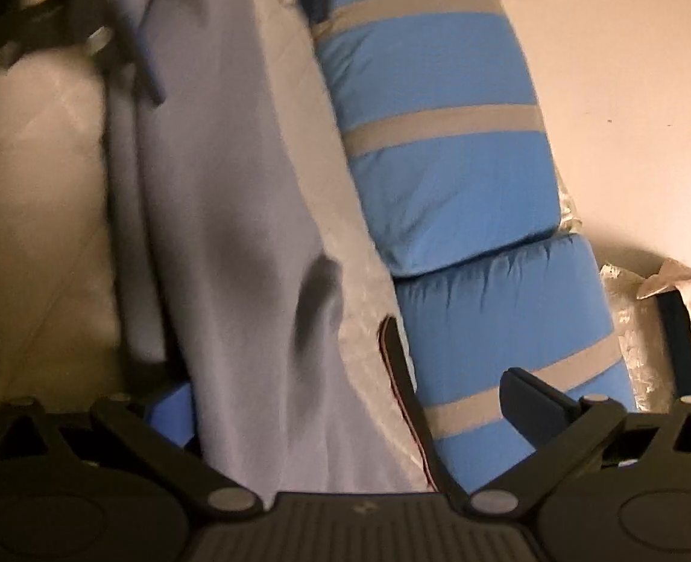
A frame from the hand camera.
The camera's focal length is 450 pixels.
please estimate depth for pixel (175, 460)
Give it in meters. 0.066 metres
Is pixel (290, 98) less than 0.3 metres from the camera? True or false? false
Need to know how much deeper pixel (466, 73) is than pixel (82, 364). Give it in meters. 0.476 metres
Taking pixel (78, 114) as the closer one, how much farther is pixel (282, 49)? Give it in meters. 0.346 metres
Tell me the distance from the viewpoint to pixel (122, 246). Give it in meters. 0.135 metres
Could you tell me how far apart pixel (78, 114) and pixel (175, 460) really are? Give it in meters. 0.131 metres
